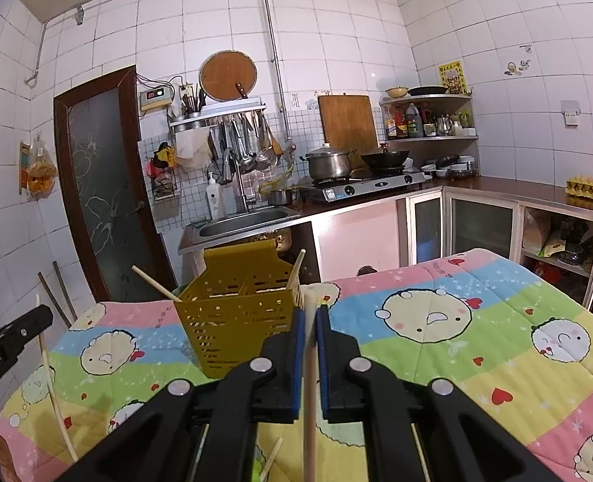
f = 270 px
greater camera distance (the spot at pixel [327, 210], the spot at pixel [301, 20]): the spot at pixel [301, 20]
estimated depth of the spot at pixel [422, 134]: 6 feet
the spot at pixel [301, 20] / the spot at pixel [214, 197] distance: 5 feet
